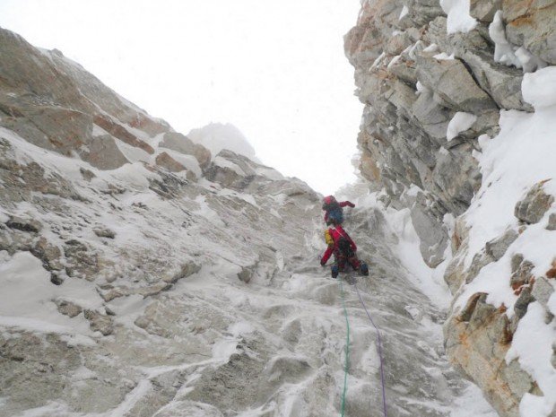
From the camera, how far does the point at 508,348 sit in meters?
4.18

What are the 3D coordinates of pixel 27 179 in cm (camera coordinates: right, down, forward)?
(-591, -68, 768)

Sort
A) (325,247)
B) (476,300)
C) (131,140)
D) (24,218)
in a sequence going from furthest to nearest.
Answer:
(131,140) → (325,247) → (24,218) → (476,300)

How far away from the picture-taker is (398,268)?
1200 cm

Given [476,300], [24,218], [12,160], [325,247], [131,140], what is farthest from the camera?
[131,140]

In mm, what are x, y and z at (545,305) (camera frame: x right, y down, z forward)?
(3076, 1113, 3740)

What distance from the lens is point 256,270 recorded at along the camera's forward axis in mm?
9906

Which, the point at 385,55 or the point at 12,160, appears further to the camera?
the point at 385,55

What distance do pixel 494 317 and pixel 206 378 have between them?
14.0ft

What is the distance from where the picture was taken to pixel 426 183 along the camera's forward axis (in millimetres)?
12070

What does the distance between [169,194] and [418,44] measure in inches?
411

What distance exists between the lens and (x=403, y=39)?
12.3 metres

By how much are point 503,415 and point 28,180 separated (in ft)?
32.7

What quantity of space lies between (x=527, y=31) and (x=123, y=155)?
13560mm

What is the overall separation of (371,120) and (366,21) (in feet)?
17.6

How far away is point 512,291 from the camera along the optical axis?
445cm

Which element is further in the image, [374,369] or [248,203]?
[248,203]

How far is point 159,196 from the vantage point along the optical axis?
12.0 m

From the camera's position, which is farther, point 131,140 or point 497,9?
point 131,140

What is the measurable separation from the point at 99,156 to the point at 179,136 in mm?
8105

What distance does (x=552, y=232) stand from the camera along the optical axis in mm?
4344

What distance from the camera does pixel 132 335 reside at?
5.60 metres

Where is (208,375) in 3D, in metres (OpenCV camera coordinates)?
(-1.06, 2.55, 4.98)
